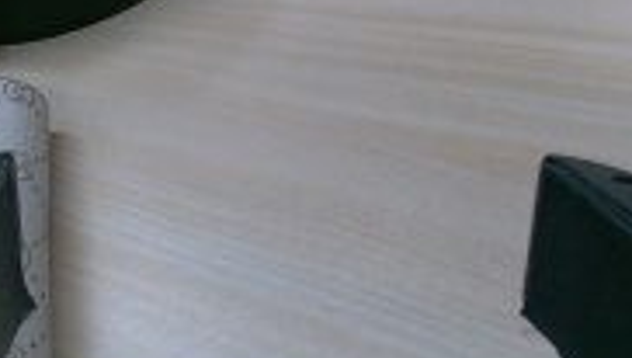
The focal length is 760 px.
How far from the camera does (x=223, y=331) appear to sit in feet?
0.535

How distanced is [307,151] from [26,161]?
0.068 metres

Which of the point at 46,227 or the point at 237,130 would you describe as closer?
the point at 46,227

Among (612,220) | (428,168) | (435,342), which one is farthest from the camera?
(428,168)

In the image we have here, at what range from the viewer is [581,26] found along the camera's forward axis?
0.641 feet

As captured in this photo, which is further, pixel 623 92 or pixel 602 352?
pixel 623 92

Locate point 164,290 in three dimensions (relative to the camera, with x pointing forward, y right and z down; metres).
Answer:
(0.170, -0.035, 0.025)

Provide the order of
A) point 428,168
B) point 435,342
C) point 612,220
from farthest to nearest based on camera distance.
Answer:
point 428,168, point 435,342, point 612,220

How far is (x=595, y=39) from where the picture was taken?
0.193m

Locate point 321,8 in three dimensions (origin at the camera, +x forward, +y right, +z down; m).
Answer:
(0.211, 0.001, -0.047)

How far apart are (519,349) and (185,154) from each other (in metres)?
0.089

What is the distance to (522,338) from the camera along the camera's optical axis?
15.5 centimetres

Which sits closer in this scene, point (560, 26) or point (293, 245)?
point (293, 245)

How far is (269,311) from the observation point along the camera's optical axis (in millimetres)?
165

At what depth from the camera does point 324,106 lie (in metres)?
0.193

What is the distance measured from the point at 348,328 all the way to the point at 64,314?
65mm

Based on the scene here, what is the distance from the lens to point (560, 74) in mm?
188

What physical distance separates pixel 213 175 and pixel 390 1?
0.070 meters

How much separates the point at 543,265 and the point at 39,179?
11.9cm

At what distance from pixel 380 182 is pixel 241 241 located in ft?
0.114

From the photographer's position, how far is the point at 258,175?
18.4cm

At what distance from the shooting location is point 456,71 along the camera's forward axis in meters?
0.193

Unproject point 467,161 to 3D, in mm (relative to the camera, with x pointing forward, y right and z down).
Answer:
(179, 33, -4)
